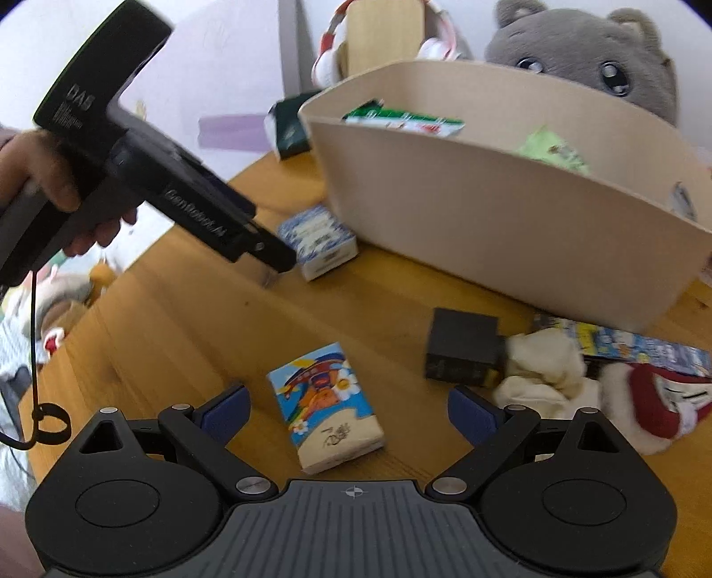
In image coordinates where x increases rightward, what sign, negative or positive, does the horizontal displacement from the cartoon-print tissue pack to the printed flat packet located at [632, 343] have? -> Positive.
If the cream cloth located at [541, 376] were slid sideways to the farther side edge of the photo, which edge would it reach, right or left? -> Left.
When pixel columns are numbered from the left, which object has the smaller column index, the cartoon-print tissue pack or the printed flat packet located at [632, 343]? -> The cartoon-print tissue pack.
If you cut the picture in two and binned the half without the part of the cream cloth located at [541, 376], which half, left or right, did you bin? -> Left.
